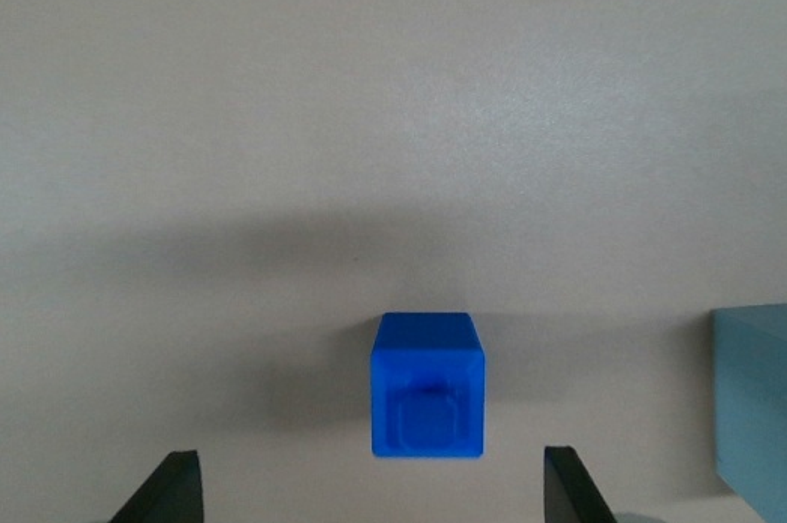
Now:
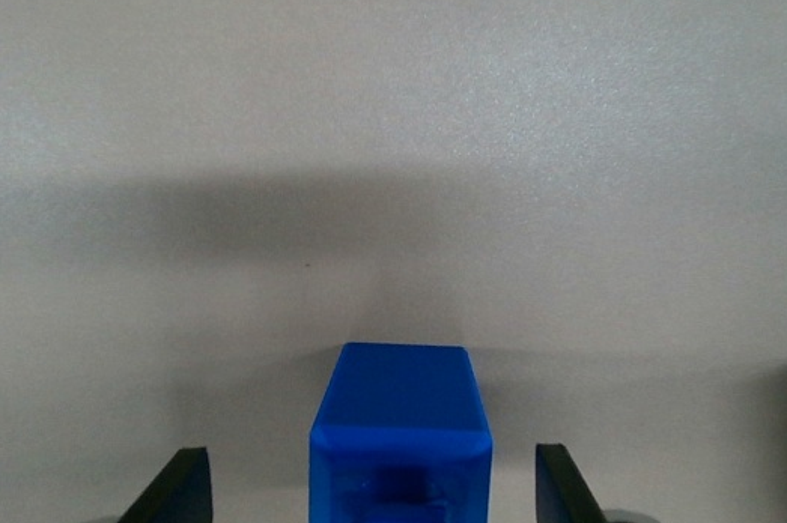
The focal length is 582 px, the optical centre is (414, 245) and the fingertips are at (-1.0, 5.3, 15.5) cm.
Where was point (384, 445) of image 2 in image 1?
[417, 360]
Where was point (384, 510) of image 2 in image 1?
[418, 393]
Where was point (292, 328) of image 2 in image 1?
[346, 304]
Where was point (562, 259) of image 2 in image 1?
[533, 247]
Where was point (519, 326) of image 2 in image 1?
[506, 297]
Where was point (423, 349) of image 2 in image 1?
[439, 315]
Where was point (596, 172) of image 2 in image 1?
[554, 186]
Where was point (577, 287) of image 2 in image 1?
[545, 267]
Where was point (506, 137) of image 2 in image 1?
[490, 165]
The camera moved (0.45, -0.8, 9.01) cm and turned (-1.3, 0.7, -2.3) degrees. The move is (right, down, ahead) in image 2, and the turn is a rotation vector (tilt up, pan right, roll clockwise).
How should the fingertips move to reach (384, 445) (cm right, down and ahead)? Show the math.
Match in image 1: (417, 360)
Lens distortion: small
Corrected for the turn = (417, 360) rotated by (1.3, -0.7, 2.3) degrees = (406, 346)
Disparity in y = 346 - 445 = -99 px
Pixels from centre = 346 - 245 = 101 px
Depth = (focal length * move down - pixels from centre * move ahead) / disparity = (582 * (-0.8) - 101 * 9.01) / (-99) = (-465.6 - 910.01) / (-99) = -1375.61 / (-99) = 13.9 cm
Right of the camera = (x - centre x) * depth / focal length = (384 - 414) * 13.9 / 582 = -0.7 cm
Down from the camera = (y - centre y) * depth / focal length = (445 - 245) * 13.9 / 582 = 4.8 cm
Offset = (right, down, depth) - fingertips = (-0.7, 4.8, 13.9) - (-1.0, 5.3, 15.5) = (0.3, -0.5, -1.6) cm
Between the fingers? yes
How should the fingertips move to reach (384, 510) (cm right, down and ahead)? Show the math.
Match in image 1: (418, 393)
Lens distortion: small
Corrected for the turn = (418, 393) rotated by (1.3, -0.7, 2.3) degrees = (405, 379)
Disparity in y = 379 - 510 = -131 px
Pixels from centre = 379 - 245 = 134 px
Depth = (focal length * move down - pixels from centre * move ahead) / disparity = (582 * (-0.8) - 134 * 9.01) / (-131) = (-465.6 - 1207.34) / (-131) = -1672.94 / (-131) = 12.8 cm
Right of the camera = (x - centre x) * depth / focal length = (384 - 414) * 12.8 / 582 = -0.7 cm
Down from the camera = (y - centre y) * depth / focal length = (510 - 245) * 12.8 / 582 = 5.8 cm
Offset = (right, down, depth) - fingertips = (-0.7, 5.8, 12.8) - (-1.0, 5.3, 15.5) = (0.3, 0.5, -2.7) cm
Between the fingers? maybe
